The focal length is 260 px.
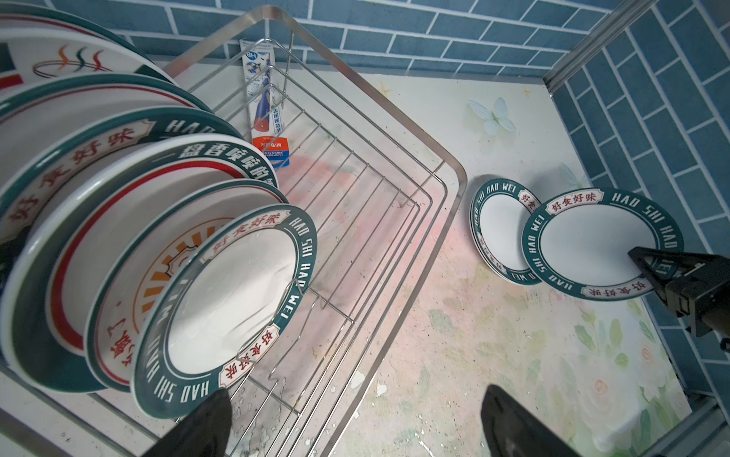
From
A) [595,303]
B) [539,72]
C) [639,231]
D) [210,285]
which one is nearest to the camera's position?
[210,285]

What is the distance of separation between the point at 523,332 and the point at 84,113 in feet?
1.794

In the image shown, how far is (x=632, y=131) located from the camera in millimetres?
569

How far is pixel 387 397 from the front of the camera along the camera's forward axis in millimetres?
332

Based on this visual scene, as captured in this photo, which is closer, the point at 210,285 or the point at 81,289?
the point at 81,289

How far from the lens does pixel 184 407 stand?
7.94 inches

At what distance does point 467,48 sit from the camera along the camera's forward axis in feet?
1.682

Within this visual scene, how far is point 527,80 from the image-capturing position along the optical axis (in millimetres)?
620

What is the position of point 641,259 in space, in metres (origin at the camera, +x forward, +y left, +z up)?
(0.348, -0.390, -0.011)

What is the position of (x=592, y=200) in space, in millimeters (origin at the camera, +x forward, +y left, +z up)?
(406, -377, 73)

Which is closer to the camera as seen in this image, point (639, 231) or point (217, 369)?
point (217, 369)

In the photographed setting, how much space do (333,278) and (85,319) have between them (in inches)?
9.34

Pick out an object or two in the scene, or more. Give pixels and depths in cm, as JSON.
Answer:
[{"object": "tilted plate", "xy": [592, 245], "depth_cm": 39.5}]

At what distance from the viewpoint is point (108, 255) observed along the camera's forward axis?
14.7 cm

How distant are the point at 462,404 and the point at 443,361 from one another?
0.190 feet

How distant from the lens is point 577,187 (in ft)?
1.838

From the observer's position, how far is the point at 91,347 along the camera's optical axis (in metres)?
0.141

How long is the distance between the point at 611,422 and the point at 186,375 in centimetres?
63.0
